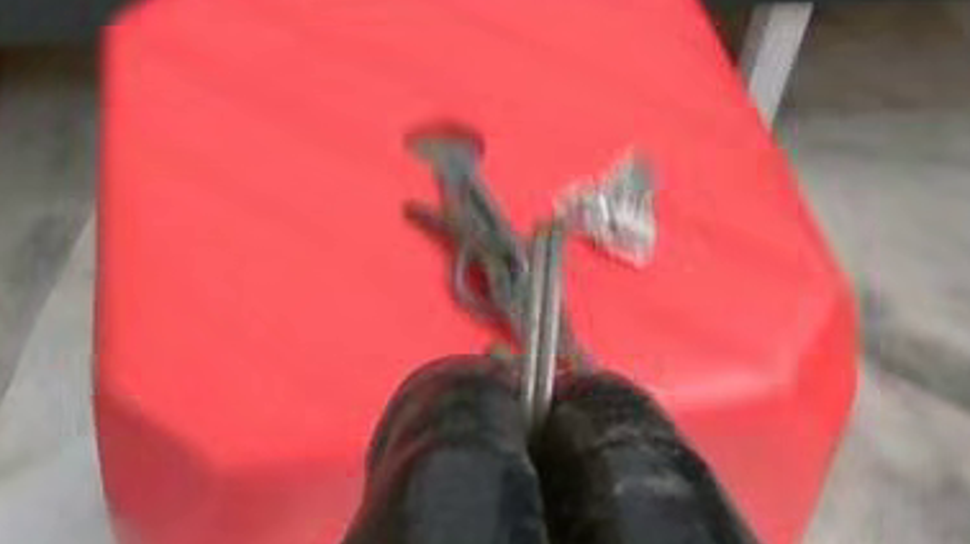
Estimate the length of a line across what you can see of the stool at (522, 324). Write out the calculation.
Physical span ≈ 25.2 cm
Endpoints: (102, 448), (818, 238)
Span in the image = √((818 − 102)² + (448 − 238)²) = 746 px
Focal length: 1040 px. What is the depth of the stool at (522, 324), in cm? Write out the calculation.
Depth = focal length × physical span ÷ span in the image = 1040 × 25.2 ÷ 746 = 35.1 cm
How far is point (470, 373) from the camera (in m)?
0.086
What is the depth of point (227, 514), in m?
0.322
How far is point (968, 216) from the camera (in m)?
1.013
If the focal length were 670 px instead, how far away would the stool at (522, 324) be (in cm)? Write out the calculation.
Depth = focal length × physical span ÷ span in the image = 670 × 25.2 ÷ 746 = 22.6 cm
